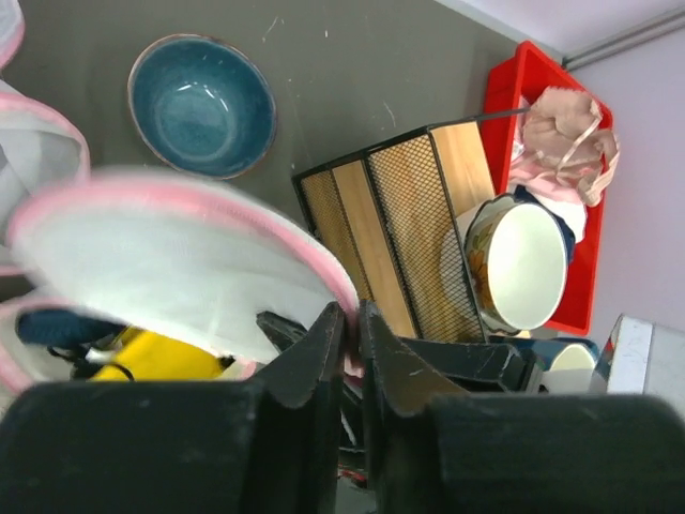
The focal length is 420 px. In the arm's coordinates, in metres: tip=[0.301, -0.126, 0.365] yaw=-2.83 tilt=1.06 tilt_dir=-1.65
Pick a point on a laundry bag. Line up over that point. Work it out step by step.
Laundry bag: at (172, 256)
Going straight down, the gripper lands at: (289, 305)
Offset right in the picture ≈ -0.048 m
Offset up in the picture ≈ 0.022 m
Picture right, in the arm's axes = (cos(yaw), sin(yaw)) = (cos(-2.83), sin(-2.83)) = (-0.952, -0.307)
Picture up, in the arm's axes = (-sin(yaw), cos(yaw)) = (0.307, -0.952)
Move = offset right × picture right + offset up × picture up = -0.048 × (-0.952, -0.307) + 0.022 × (0.307, -0.952) = (0.052, -0.006) m
Target = tip + move = (0.301, -0.126) + (0.052, -0.006) = (0.353, -0.132) m
Length of the move = √(0.052² + (-0.006)²) = 0.052 m
Lined up before the move (within 0.02 m)? 0.052 ≥ 0.02, so no
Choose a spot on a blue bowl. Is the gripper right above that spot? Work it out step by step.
Blue bowl: at (200, 101)
Going straight down, the gripper lands at: (289, 305)
Offset right in the picture ≈ 0.021 m (measured in the arm's xy plane; from this camera angle, the point appears left of the landing spot)
Offset up in the picture ≈ 0.210 m
Picture right, in the arm's axes = (cos(yaw), sin(yaw)) = (cos(-2.83), sin(-2.83)) = (-0.952, -0.307)
Picture up, in the arm's axes = (-sin(yaw), cos(yaw)) = (0.307, -0.952)
Move = offset right × picture right + offset up × picture up = 0.021 × (-0.952, -0.307) + 0.210 × (0.307, -0.952) = (0.044, -0.206) m
Target = tip + move = (0.301, -0.126) + (0.044, -0.206) = (0.345, -0.332) m
Length of the move = √(0.044² + (-0.206)²) = 0.211 m
Lined up (within 0.02 m)? 0.211 ≥ 0.02, so no
